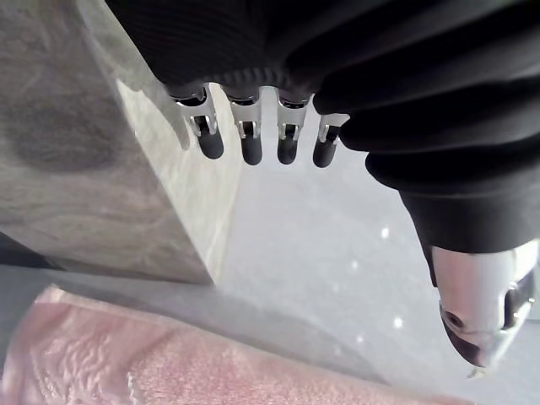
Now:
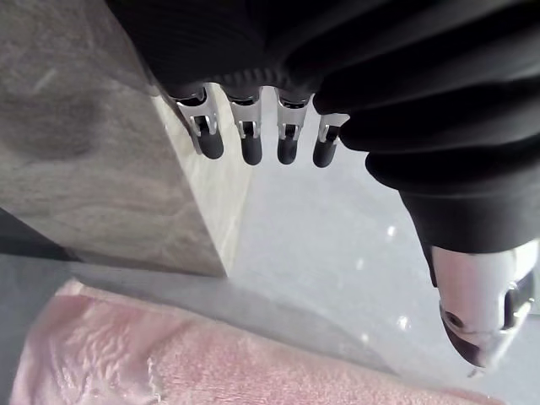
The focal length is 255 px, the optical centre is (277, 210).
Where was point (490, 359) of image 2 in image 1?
on the gripper
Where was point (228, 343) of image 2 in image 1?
[212, 355]
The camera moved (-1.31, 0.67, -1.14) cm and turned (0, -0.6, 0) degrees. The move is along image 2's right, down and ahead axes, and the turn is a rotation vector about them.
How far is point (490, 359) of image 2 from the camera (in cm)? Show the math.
Same point in image 1: it moves with the camera, so can't triangulate
Depth ≈ 9.7 cm
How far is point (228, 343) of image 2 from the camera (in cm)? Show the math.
Same point in image 1: (212, 355)
Lens distortion: small
Corrected for the turn = (212, 355) rotated by (0, 0.6, 0) degrees = (215, 355)
Parallax in x = 215 − 228 = -13 px
Pixels from centre = 215 − 277 = -62 px
Depth = (focal length × move right − pixels from centre × move ahead) ÷ parallax = (255 × (-1.31) − (-62) × (-1.14)) ÷ (-13) = (-334.05 − 70.68) ÷ (-13) = -404.73 ÷ (-13) = 31.1 cm
